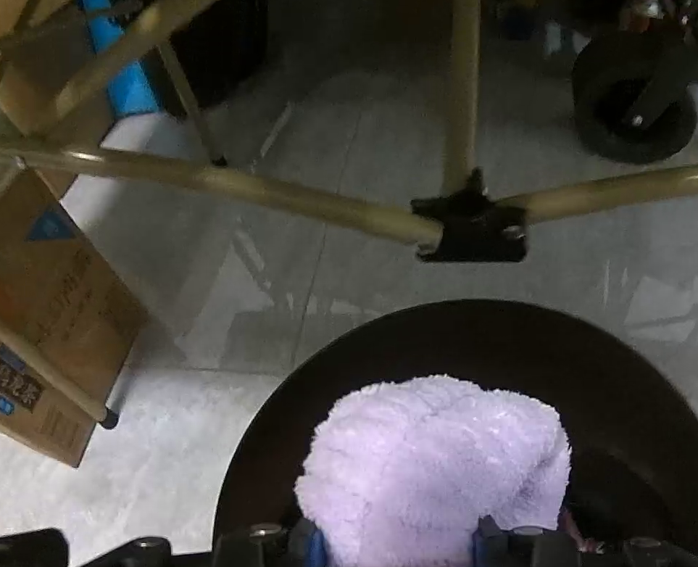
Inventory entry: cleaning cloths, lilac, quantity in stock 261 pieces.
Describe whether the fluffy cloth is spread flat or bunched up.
Bunched up
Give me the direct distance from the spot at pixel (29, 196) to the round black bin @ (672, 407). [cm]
54.9
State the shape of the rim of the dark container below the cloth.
The rim is round.
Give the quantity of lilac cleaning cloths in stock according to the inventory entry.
261 pieces
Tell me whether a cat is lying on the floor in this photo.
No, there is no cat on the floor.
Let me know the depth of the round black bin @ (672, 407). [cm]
20.1
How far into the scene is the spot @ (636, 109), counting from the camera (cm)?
58.6
